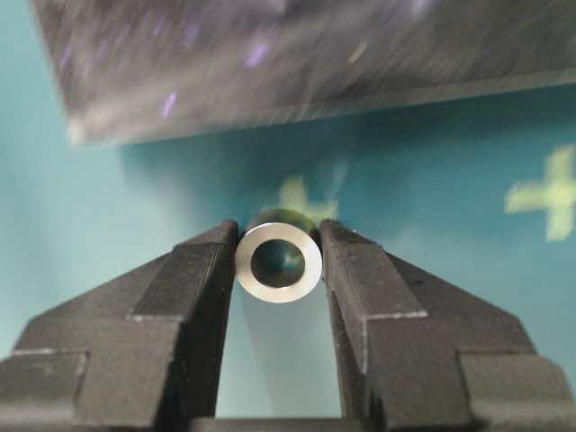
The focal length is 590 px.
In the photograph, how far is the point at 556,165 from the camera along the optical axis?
15.1 centimetres

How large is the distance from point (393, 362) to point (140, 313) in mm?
40

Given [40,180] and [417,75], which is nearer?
[417,75]

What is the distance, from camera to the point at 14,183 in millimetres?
167

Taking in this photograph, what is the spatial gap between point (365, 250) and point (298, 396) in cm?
8.4

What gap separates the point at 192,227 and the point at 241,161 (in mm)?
25

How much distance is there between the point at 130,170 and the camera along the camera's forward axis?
16.2 centimetres

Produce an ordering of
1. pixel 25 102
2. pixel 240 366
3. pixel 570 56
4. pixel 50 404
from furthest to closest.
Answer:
pixel 240 366
pixel 25 102
pixel 570 56
pixel 50 404

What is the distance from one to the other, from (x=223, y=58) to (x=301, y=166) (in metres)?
0.04

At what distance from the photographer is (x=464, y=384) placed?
0.08 metres

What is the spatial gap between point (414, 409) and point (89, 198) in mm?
120

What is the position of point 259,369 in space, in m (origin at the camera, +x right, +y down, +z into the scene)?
(-0.008, 0.046, 0.187)

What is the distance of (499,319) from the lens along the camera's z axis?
8.8cm

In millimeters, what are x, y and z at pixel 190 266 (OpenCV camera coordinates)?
(-19, 8, 116)

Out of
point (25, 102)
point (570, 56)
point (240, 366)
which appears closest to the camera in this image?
point (570, 56)

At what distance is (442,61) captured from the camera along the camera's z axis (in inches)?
4.65

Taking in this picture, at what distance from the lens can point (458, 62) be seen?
0.12m

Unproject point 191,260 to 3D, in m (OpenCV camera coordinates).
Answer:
(-0.019, 0.007, 0.120)

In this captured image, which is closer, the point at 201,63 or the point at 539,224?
the point at 201,63

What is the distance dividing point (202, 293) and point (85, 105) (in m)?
0.05

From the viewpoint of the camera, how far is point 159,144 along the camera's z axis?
0.16m

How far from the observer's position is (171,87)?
0.412ft

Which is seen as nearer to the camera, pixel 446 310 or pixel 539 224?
pixel 446 310
